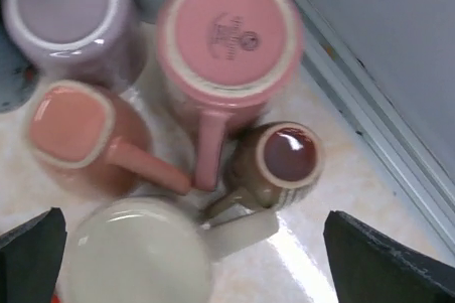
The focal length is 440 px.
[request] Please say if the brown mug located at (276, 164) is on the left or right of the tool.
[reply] right
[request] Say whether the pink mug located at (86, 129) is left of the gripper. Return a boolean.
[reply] true
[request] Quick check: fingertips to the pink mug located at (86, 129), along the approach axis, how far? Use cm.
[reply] 9.8 centimetres
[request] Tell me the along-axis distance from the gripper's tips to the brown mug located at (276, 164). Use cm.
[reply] 9.2 centimetres
